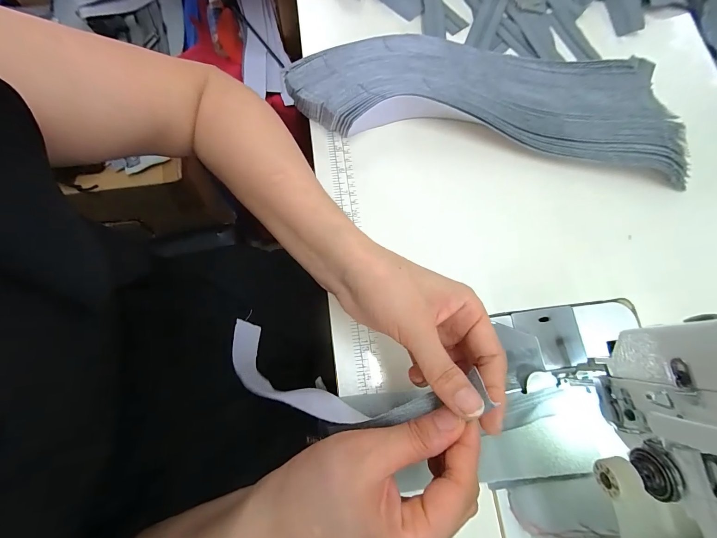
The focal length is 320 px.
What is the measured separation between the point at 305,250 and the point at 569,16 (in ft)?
1.588

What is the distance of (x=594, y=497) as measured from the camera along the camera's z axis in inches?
10.57

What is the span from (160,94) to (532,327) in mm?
369

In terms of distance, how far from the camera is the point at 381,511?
0.164 metres

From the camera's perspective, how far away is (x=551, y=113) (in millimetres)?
346

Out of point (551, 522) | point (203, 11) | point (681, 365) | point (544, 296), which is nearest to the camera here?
point (681, 365)

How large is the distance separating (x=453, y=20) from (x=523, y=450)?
485mm

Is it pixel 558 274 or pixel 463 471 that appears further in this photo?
pixel 558 274

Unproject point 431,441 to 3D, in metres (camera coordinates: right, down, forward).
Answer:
(0.042, 0.100, 0.186)

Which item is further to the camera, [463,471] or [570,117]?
[570,117]

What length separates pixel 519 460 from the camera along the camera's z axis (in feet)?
0.891

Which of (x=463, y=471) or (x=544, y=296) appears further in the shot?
(x=544, y=296)

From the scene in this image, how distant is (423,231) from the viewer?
1.135 ft

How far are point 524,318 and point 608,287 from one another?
0.096 metres

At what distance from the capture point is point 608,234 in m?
0.339

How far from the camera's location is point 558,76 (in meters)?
0.355

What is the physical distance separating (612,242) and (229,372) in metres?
0.437

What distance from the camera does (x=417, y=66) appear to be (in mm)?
337

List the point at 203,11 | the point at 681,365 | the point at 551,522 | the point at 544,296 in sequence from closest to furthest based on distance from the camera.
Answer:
the point at 681,365 → the point at 551,522 → the point at 544,296 → the point at 203,11

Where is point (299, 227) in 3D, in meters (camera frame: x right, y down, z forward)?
(-0.043, -0.030, 0.234)

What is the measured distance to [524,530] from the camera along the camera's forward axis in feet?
0.863

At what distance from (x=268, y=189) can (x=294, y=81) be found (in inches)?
6.21

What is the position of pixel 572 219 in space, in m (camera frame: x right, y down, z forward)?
(0.228, -0.053, 0.341)
